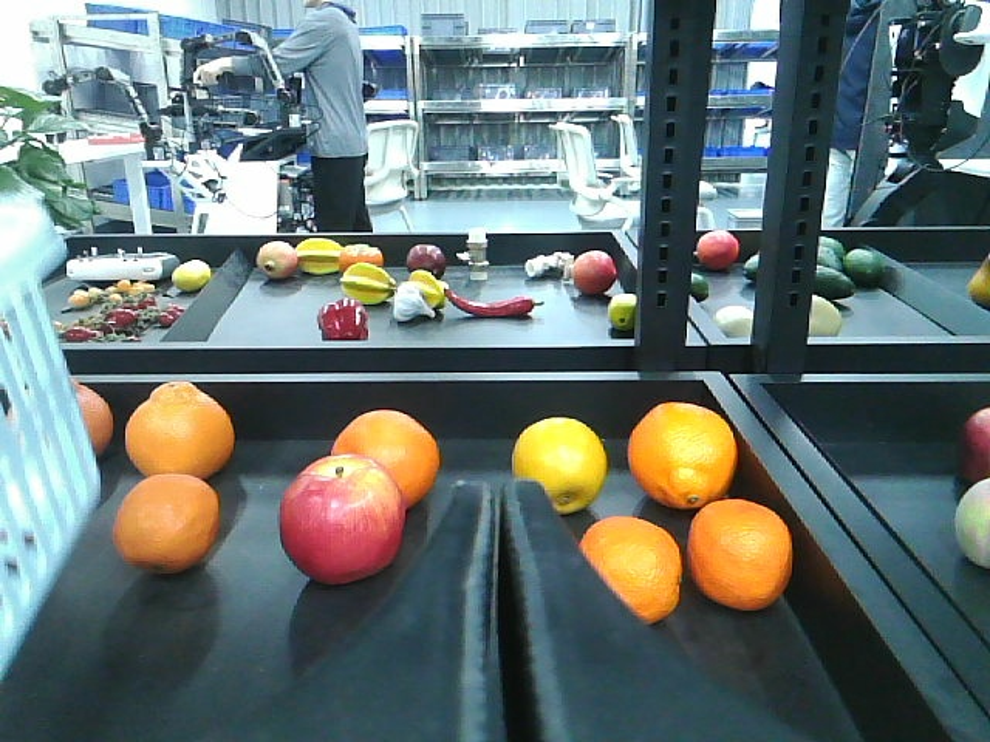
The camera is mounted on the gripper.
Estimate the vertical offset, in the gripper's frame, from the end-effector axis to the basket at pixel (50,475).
15.4 centimeters down

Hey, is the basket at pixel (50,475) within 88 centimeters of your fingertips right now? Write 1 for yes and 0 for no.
1

